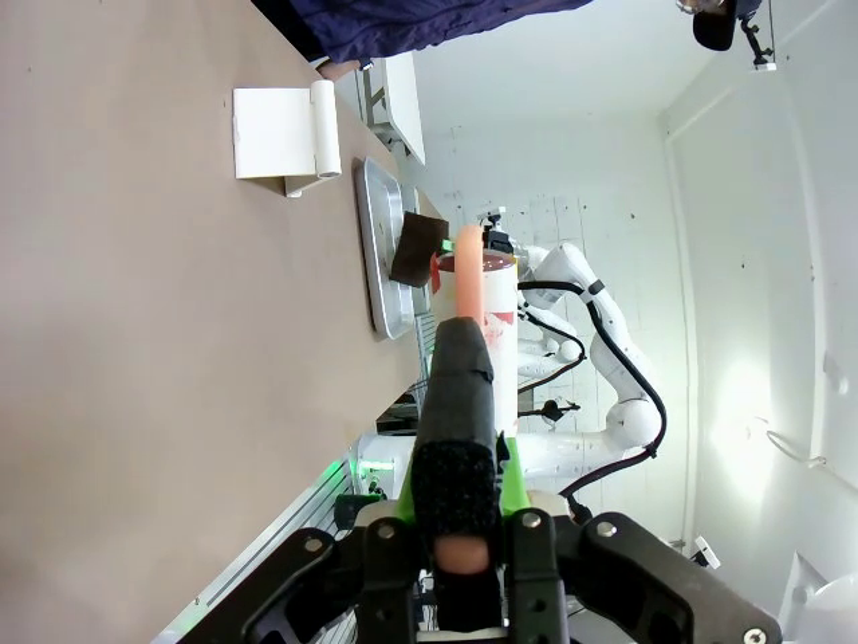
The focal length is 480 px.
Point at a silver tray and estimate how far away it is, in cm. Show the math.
Pixel: (385, 318)
Endpoints: (375, 163), (394, 336)
Size in the image = sqrt((394 - 375)^2 + (336 - 163)^2) = 174 px
Physical size: about 36.8 cm
Depth = focal length * physical size / size in the image = 480 * 36.8 / 174 = 101.5 cm
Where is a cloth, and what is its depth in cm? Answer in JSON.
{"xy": [355, 30], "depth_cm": 71.9}
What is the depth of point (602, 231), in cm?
394.6
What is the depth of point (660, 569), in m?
0.09
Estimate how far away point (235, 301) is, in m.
0.43
